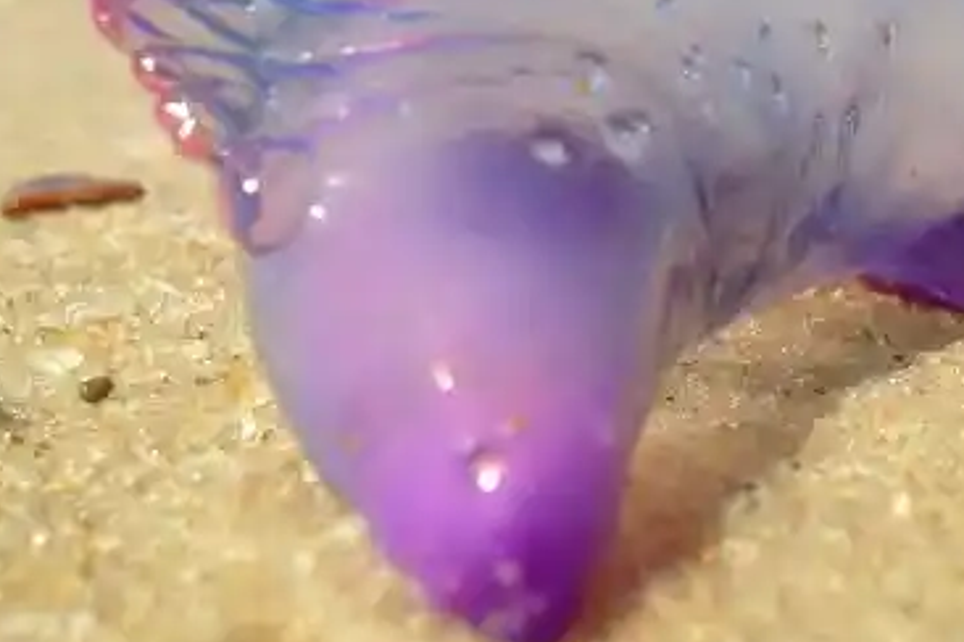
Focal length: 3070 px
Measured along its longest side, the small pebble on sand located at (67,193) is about 0.6 in.
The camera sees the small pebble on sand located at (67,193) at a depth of 12.7 in.
